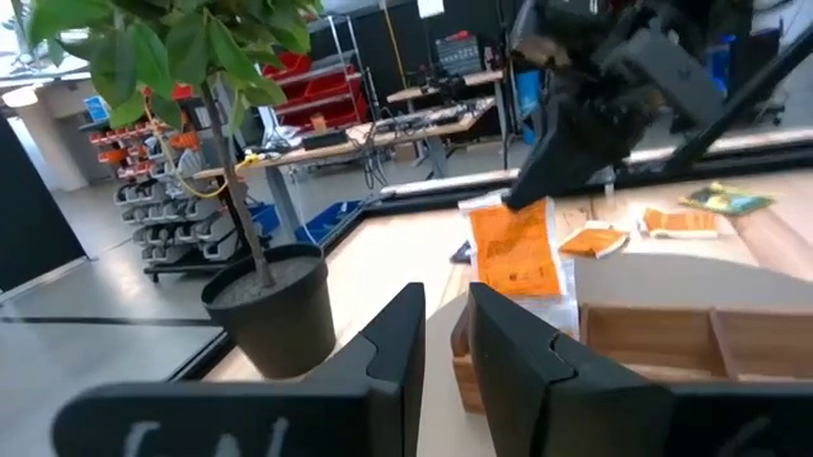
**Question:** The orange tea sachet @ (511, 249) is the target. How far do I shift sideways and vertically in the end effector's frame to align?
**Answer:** right: 6.2 centimeters / down: 5.7 centimeters

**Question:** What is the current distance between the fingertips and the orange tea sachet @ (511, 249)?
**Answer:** roughly 19.5 centimeters

